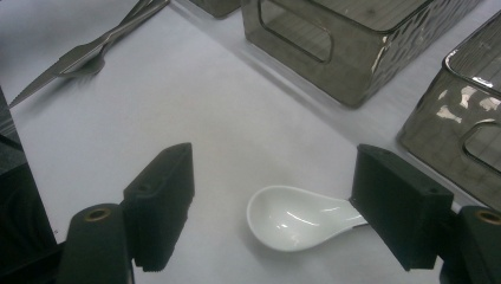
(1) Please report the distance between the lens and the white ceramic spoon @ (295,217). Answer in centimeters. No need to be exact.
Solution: 18 centimeters.
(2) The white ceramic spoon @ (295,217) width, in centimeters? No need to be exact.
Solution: 4 centimeters.
